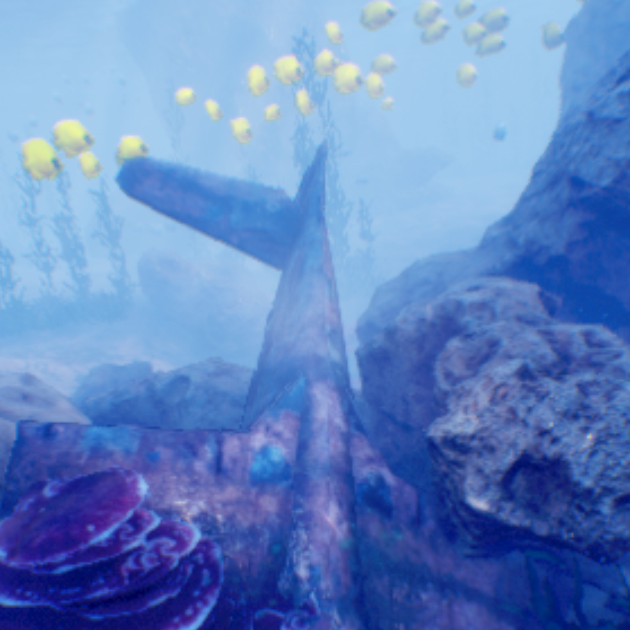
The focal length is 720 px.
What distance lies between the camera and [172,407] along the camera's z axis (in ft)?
30.3

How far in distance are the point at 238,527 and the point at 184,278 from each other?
63.1 ft

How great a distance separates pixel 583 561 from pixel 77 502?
4719 millimetres

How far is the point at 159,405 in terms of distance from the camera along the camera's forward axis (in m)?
9.45

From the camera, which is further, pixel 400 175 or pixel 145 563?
pixel 400 175

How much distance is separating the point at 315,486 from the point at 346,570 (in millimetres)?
770

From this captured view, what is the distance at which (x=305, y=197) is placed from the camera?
1040 centimetres

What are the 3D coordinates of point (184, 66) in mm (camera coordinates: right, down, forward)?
(-6734, -12168, 38747)

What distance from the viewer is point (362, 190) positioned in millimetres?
40890

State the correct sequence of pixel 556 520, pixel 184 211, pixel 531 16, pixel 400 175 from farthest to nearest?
pixel 531 16, pixel 400 175, pixel 184 211, pixel 556 520

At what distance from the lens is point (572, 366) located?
5.89 metres

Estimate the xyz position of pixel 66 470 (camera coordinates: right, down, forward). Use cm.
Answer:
(-193, 123, 539)

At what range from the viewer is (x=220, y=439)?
6.06 metres

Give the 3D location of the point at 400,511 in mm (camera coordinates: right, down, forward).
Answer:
(770, 1809, 6374)

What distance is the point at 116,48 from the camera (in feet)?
178

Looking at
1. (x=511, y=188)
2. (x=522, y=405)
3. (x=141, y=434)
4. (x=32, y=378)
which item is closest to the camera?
(x=522, y=405)

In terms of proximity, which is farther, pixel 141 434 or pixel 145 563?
pixel 141 434

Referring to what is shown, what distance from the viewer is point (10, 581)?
4.32m

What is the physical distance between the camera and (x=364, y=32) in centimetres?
7097

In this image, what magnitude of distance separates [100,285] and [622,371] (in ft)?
95.7

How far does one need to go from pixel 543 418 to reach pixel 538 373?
0.58 m

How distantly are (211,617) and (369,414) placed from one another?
3.65 metres

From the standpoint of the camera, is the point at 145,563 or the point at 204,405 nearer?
the point at 145,563
